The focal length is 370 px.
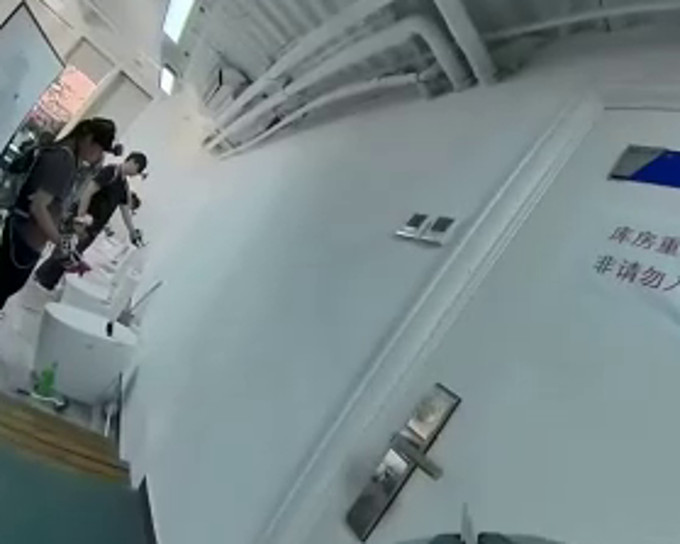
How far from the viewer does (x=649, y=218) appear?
55.0cm

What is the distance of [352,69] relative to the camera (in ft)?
6.865

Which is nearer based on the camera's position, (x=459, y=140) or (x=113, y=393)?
(x=459, y=140)

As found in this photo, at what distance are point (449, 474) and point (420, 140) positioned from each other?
125.5 cm

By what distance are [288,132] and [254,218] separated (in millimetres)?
1395

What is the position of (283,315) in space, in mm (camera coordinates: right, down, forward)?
(-198, 149, 1328)

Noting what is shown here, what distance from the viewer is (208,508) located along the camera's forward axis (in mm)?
1007

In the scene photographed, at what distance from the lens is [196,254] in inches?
123.63

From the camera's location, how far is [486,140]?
1.115m

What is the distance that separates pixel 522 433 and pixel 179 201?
5793 mm

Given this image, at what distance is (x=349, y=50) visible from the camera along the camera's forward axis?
1830mm

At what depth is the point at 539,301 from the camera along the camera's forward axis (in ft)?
2.045

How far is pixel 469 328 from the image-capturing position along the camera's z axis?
710 millimetres

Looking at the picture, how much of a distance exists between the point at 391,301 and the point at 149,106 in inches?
221.87

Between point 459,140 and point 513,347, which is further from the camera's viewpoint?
point 459,140

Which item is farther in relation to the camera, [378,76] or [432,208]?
[378,76]

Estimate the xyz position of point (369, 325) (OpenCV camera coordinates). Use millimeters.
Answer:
(71, 135, 941)

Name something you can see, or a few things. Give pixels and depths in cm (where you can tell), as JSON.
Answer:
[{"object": "key", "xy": [466, 535]}, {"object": "door lock", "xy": [400, 464], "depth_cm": 61.4}]
